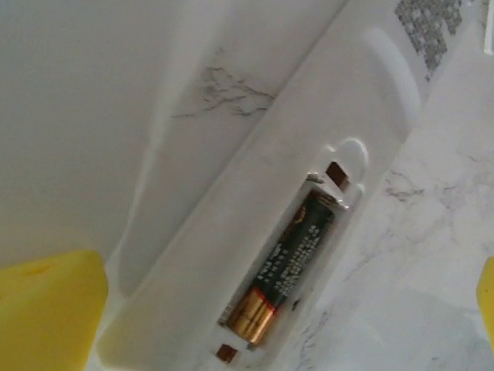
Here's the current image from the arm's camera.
[request] What's the left-right, up-down, front-back correction to get the jaws on the white remote control near <300, 163>? Tell me briefly.
[reply] 0.2 centimetres to the right, 1.7 centimetres up and 2.3 centimetres forward from the fingertips.
